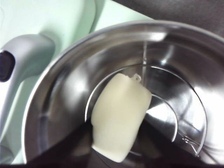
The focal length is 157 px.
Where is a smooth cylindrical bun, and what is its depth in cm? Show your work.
Location: (121, 112)
Endpoints: (94, 104), (140, 123)
Span in the image = √((140 - 94)² + (123 - 104)²) = 50 px
Actual span ≈ 3.3 cm
Depth = focal length · actual span / span in the image = 157 · 3.3 / 50 = 10.4 cm
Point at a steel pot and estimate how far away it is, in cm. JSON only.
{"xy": [52, 105], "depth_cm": 11.4}
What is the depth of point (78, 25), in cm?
15.0
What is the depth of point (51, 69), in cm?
9.5
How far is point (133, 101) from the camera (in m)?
0.107
